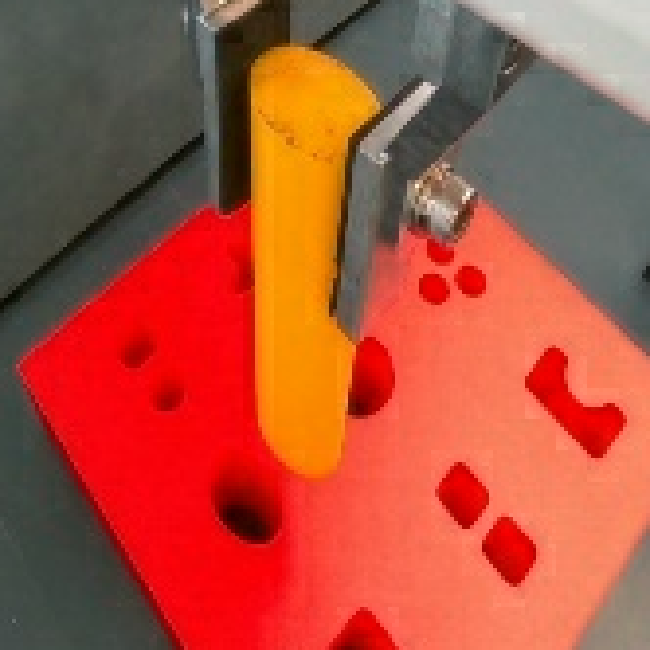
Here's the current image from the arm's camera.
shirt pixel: Not in this picture
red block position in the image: x=577, y=604
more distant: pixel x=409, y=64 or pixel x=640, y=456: Pixel x=409, y=64
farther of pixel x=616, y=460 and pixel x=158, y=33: Pixel x=158, y=33
